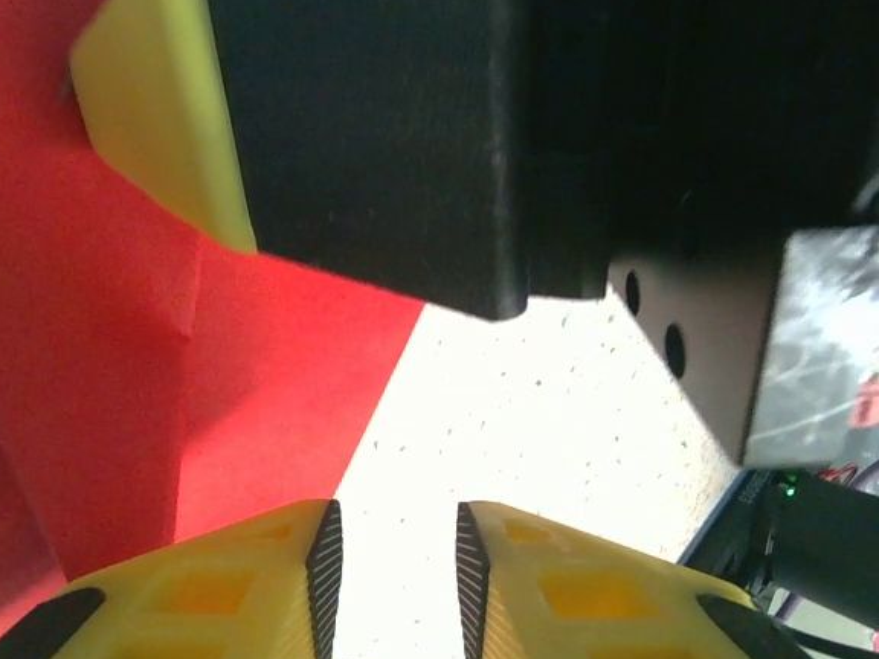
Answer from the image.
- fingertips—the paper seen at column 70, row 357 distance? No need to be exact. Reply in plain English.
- About 60mm straight-line.
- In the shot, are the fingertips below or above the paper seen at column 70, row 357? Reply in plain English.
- The fingertips appear below the paper seen at column 70, row 357 in the shot.
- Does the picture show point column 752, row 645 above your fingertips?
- No.
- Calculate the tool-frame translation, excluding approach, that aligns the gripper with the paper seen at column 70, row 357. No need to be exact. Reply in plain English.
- It's 54mm to the left and 22mm up.
